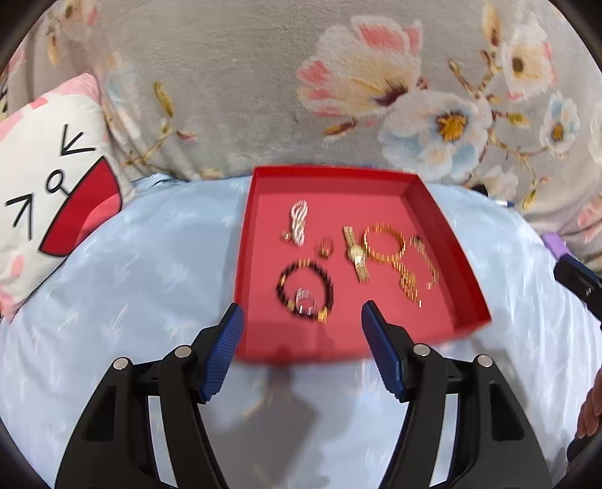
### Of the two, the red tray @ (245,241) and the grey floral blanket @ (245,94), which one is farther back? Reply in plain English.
Depth comparison of the red tray @ (245,241) and the grey floral blanket @ (245,94): the farther is the grey floral blanket.

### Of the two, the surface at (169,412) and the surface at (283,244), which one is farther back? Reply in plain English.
Depth comparison of the surface at (169,412) and the surface at (283,244): the farther is the surface at (283,244).

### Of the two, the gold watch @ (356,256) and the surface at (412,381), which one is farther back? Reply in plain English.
Depth comparison of the gold watch @ (356,256) and the surface at (412,381): the farther is the gold watch @ (356,256).

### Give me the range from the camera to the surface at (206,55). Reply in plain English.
The surface at (206,55) appears at a camera distance of 8.8in.

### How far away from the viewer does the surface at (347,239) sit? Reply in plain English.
From where the picture was taken, the surface at (347,239) is about 10.9in away.

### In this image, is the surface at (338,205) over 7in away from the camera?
Yes

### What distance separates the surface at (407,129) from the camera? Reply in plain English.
The range from the camera to the surface at (407,129) is 12.5in.

